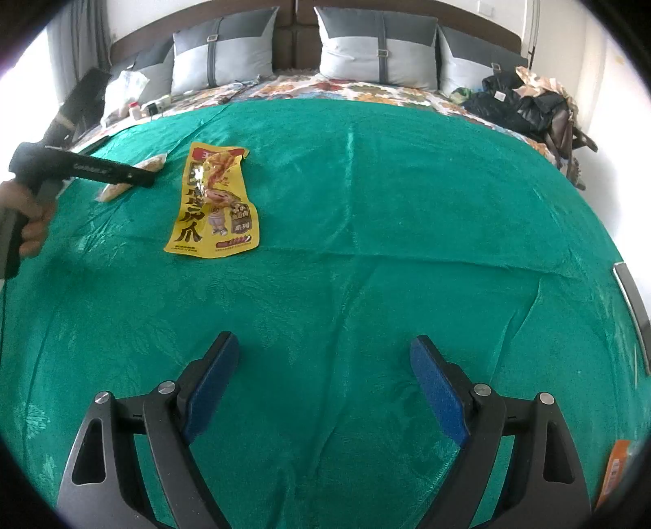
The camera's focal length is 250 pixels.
Out of the green bedspread at (385, 204) and the floral quilt at (346, 90), closest to the camera is the green bedspread.
The range from the camera to the beige packet at (152, 162) is 0.223 m.
From the viewpoint of this photo, the point at (270, 274) is 0.147 m away.
Between the point at (459, 97) and the yellow bag at (216, 204), the object deeper in the scene is the point at (459, 97).
Looking at the point at (488, 295) and the point at (481, 183), what sits nearer the lens is the point at (488, 295).
The depth of the point at (392, 257) is 0.156 m.
By my estimate, the point at (437, 264) is 0.153 m from the camera.
